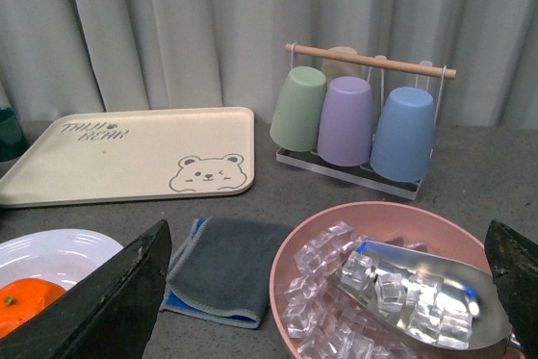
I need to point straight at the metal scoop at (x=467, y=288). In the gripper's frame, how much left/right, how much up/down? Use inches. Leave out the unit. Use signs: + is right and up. 5.3, -7.3
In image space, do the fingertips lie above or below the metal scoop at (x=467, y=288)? above
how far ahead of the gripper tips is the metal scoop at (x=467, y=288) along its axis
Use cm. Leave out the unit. 13.2
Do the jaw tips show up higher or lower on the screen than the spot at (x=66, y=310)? higher
